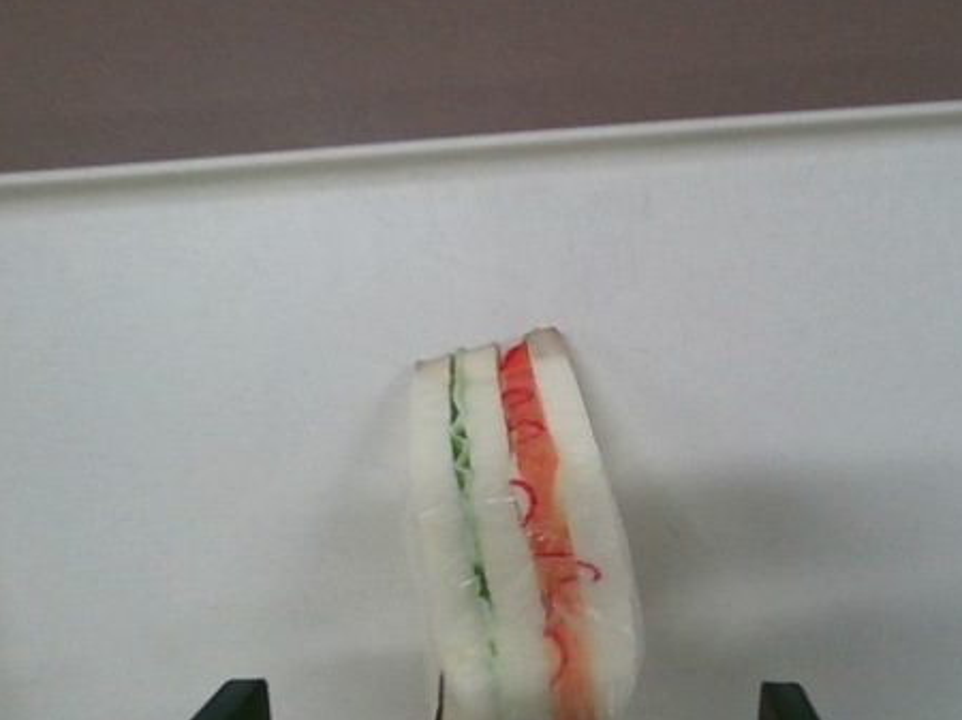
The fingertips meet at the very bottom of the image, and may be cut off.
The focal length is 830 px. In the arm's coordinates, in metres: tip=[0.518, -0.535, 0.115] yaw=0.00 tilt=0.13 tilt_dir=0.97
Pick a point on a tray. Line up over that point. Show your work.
Tray: pixel (836, 321)
Going straight down, the gripper lands at: (521, 674)
Error right in the picture ≈ 0.104 m
Error up in the picture ≈ 0.080 m
Picture right, in the arm's axes = (cos(yaw), sin(yaw)) = (cos(0.00), sin(0.00)) = (1.000, 0.000)
Picture up, in the arm's axes = (-sin(yaw), cos(yaw)) = (0.000, 1.000)
Move = error right × picture right + error up × picture up = 0.104 × (1.000, 0.000) + 0.080 × (0.000, 1.000) = (0.104, 0.080) m
New position = tip + move = (0.518, -0.535) + (0.104, 0.080) = (0.622, -0.455) m
Distance to move = √(0.104² + 0.080²) = 0.131 m
Already lined up (within 0.02 m)? 0.131 ≥ 0.02, so no
